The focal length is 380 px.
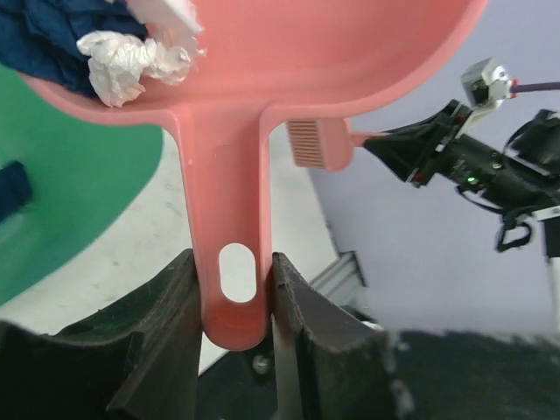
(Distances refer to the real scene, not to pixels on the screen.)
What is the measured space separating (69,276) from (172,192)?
0.192 m

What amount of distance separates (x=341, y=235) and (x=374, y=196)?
132 millimetres

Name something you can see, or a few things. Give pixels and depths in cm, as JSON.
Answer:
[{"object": "pink dustpan", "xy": [317, 61], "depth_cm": 12.1}]

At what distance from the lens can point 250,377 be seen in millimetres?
599

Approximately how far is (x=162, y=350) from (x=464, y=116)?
1.529ft

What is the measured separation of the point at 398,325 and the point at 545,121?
58.6cm

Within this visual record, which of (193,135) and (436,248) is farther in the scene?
(436,248)

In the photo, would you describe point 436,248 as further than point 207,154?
Yes

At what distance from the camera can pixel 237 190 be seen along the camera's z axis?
11.6cm

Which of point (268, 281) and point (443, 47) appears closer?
point (443, 47)

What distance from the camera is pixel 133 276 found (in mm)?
486

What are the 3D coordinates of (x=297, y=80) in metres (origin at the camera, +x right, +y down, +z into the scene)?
(0.005, -0.041, 0.121)

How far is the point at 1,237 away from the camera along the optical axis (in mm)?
374

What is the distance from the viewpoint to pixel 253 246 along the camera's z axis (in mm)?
122

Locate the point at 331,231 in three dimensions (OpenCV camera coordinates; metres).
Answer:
(0.120, 0.051, 0.917)

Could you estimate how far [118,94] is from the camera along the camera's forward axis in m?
0.104

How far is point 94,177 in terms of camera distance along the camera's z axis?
0.284 m

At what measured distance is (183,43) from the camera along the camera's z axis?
108 mm
